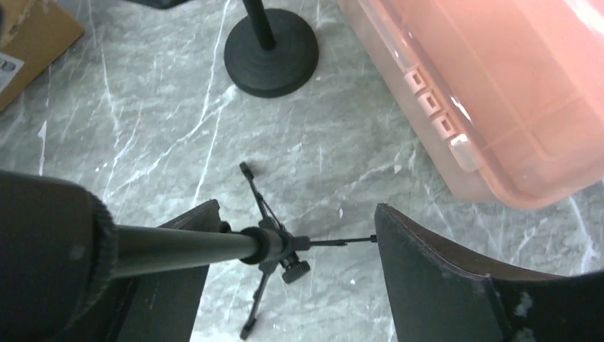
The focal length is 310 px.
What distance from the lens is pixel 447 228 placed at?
0.305 meters

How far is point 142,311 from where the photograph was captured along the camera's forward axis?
0.082 m

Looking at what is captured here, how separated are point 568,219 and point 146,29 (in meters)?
0.520

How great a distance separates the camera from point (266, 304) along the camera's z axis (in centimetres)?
30.4

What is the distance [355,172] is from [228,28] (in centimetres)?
23.7

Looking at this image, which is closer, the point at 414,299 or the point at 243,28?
the point at 414,299

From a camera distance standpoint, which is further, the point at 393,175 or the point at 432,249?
the point at 393,175

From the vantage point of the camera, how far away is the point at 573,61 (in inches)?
5.21

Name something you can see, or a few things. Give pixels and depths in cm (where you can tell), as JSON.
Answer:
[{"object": "white sticker", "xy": [5, 66]}, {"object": "brown cardboard box", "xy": [35, 33], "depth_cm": 34.4}]

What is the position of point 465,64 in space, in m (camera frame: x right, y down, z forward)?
(0.097, -0.065, 0.189)

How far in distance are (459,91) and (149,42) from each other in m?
0.366

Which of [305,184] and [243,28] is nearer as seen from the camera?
[305,184]

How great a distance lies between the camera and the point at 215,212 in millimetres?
145

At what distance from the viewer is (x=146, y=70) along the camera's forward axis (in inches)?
14.79

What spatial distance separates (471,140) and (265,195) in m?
0.203

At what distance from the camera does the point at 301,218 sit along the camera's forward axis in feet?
1.049

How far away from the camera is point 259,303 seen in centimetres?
30.3

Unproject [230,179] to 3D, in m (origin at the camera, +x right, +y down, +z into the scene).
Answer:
(-0.084, 0.011, 0.335)
